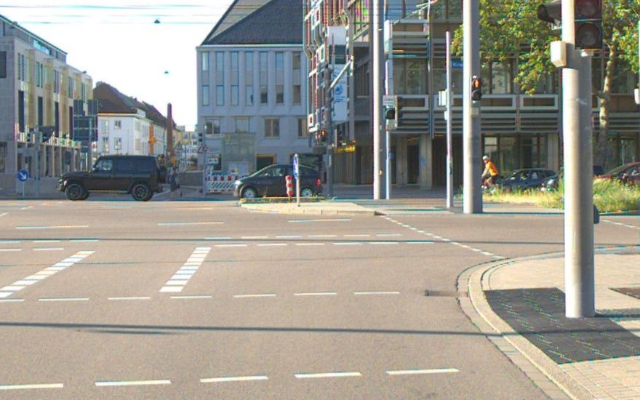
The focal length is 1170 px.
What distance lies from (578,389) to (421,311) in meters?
4.05

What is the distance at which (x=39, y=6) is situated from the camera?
110 ft

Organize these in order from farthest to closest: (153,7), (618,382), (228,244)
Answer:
(153,7) > (228,244) > (618,382)

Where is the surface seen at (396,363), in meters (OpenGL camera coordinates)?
(0.57, -1.16, -8.82)

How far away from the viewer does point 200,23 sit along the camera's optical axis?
3705 centimetres

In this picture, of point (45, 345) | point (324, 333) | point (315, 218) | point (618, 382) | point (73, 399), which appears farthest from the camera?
point (315, 218)

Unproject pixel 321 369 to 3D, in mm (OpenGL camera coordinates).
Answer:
(14, -1168, -8529)

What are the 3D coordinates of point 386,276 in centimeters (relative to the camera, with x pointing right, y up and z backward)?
(85, -93, -1503)

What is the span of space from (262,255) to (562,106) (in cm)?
5068

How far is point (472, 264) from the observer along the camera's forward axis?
55.7 feet

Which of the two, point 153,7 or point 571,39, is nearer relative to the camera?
point 153,7

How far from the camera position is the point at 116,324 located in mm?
10769

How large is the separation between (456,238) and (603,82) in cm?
4721

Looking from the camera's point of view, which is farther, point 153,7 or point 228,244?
point 153,7

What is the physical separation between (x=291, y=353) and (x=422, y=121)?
56963mm

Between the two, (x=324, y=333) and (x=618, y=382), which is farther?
(x=324, y=333)

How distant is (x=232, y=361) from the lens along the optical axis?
8988mm

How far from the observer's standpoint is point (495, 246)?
2053 centimetres

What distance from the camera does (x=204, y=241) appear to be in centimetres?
2125

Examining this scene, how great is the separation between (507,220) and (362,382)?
18835 mm

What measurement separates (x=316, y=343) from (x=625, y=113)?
60273 mm

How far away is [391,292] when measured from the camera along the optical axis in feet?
43.9

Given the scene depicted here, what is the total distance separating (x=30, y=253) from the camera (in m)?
19.1
